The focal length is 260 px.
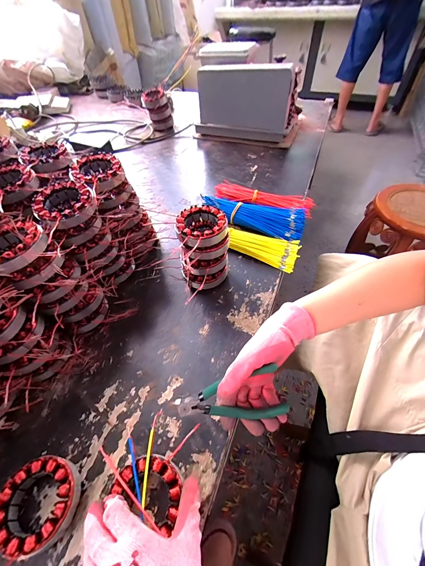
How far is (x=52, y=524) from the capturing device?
277 millimetres

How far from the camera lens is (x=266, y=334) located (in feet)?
1.01

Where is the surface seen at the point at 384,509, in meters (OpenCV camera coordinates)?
(0.215, 0.283, 0.322)

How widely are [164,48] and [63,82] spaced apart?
1109mm

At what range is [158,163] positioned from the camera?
0.83 metres

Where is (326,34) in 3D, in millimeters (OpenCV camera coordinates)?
(858, -1879, 1938)

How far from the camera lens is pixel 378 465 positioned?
0.36 metres

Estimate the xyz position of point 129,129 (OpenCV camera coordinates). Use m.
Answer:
(-0.326, -0.606, 1.013)

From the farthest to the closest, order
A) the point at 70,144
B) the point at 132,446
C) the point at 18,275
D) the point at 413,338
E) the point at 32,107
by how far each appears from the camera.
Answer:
the point at 32,107 > the point at 70,144 > the point at 413,338 > the point at 18,275 > the point at 132,446

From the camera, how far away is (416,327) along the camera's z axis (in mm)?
437

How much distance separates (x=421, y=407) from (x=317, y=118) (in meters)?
1.00

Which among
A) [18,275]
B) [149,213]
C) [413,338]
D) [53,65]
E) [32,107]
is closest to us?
[18,275]

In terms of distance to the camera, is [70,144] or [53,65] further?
[53,65]

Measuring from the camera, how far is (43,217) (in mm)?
372

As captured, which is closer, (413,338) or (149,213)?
(413,338)

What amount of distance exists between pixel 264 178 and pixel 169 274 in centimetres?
42.0

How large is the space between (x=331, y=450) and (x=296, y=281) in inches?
33.12

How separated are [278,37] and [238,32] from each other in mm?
319

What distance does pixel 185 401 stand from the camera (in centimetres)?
32.4

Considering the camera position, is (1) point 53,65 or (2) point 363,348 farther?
(1) point 53,65

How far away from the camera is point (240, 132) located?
0.85 m

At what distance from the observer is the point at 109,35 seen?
1.55m

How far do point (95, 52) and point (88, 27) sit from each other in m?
0.19
